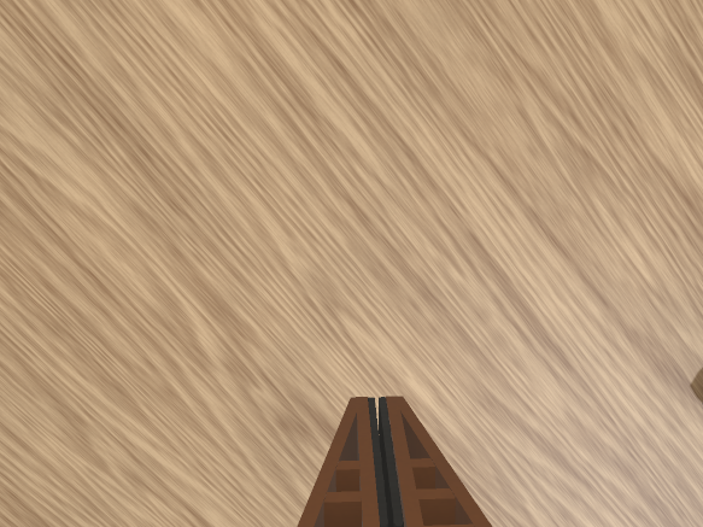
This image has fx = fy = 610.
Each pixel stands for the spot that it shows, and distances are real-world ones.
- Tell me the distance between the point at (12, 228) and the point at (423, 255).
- 14.2 centimeters
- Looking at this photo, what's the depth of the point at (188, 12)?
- 19.5 centimeters
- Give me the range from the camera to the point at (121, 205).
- 21.1 centimeters
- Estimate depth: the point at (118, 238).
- 21.5 centimeters
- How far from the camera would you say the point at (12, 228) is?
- 21.2 centimeters
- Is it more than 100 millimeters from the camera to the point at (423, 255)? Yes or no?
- yes
